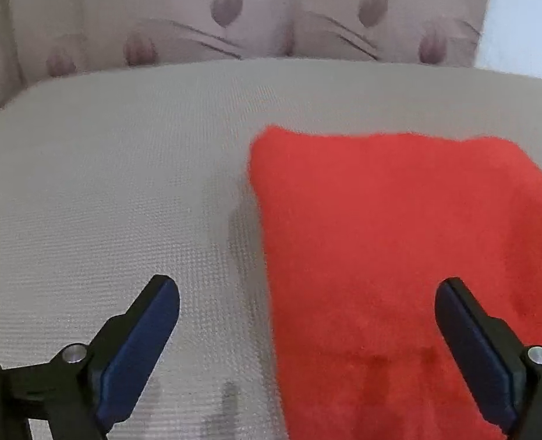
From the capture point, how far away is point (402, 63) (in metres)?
0.549

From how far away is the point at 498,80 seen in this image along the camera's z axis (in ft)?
1.720

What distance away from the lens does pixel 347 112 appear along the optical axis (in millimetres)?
397

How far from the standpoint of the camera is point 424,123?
1.246 ft

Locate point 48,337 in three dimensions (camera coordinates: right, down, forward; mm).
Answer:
(-138, 76, 182)

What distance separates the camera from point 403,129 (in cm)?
36.8

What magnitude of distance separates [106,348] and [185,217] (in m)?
0.195

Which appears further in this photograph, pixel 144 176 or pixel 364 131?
pixel 364 131

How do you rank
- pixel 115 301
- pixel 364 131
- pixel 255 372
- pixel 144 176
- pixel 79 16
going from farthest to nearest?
pixel 79 16 > pixel 364 131 > pixel 144 176 > pixel 115 301 > pixel 255 372

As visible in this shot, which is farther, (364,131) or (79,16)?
(79,16)

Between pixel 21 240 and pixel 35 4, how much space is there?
17.77 inches

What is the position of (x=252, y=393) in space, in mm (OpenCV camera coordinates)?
(-11, 88, 167)

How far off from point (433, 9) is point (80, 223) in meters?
0.604

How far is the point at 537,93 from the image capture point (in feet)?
1.617

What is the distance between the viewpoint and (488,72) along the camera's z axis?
21.66 inches

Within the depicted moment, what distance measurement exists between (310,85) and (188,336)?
1.230ft

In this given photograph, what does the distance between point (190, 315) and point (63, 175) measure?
0.209m

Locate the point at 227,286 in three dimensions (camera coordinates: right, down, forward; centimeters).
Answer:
(-2.7, 4.1, 21.9)

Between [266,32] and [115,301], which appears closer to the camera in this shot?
[115,301]

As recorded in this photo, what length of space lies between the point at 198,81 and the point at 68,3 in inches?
11.05

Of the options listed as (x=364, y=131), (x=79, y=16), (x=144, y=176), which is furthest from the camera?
(x=79, y=16)

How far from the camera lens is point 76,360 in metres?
0.071

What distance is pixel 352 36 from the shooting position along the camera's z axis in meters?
0.519
